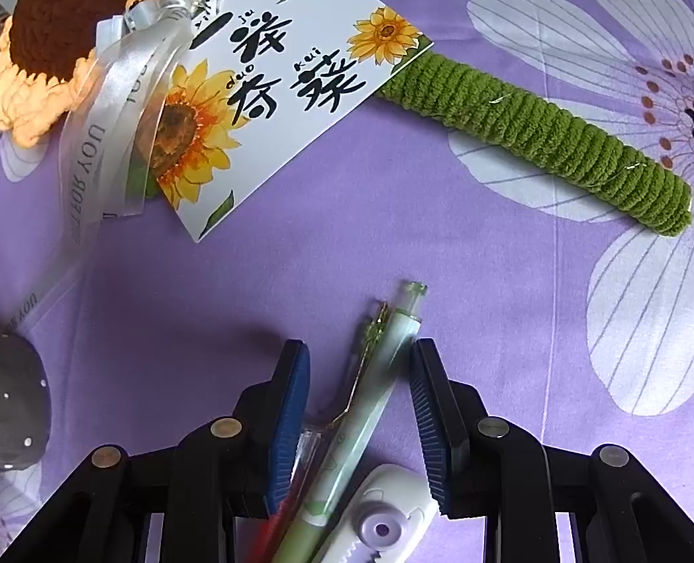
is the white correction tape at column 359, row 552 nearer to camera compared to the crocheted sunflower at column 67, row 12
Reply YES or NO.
YES.
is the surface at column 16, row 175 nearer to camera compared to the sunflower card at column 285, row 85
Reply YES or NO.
NO.
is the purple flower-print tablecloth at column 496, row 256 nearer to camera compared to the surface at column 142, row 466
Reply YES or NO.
NO.
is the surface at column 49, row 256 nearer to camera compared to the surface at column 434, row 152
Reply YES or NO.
NO.
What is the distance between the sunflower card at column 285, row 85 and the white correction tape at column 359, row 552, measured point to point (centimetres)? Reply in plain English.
Just about 15.7 cm.
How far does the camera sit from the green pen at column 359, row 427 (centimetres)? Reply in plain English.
12.1 cm.
